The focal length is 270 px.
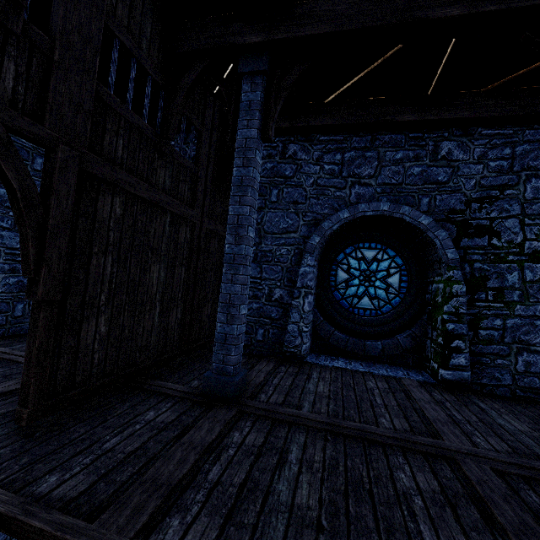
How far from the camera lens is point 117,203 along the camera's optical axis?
3.72 m

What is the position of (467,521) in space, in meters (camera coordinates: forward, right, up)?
(2.27, 1.66, -2.12)

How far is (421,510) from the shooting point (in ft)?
7.71

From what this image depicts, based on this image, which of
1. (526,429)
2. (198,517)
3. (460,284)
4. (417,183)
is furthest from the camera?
(417,183)

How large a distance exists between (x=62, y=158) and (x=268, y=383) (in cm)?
442

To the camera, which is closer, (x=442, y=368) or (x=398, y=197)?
(x=442, y=368)

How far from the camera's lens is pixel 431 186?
6105mm

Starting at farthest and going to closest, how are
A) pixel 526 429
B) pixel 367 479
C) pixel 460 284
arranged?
pixel 460 284
pixel 526 429
pixel 367 479

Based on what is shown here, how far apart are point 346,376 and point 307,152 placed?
213 inches

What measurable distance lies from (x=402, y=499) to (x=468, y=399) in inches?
146

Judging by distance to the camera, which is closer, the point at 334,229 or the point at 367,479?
the point at 367,479

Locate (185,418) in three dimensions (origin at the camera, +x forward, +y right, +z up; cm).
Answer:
(348, -109, -191)

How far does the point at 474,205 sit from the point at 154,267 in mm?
6670

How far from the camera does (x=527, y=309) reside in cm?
551

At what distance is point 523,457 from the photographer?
10.8 ft

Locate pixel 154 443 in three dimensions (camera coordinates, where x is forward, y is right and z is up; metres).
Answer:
(2.91, -1.24, -1.87)

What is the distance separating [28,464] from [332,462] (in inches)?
114

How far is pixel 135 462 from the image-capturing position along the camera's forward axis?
2586mm

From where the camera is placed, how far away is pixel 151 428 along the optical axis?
10.4ft

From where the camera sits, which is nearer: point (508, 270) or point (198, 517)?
point (198, 517)

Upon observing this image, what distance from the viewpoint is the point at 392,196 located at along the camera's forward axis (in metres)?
6.29

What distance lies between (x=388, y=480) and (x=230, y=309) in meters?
2.73

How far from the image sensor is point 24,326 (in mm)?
6570
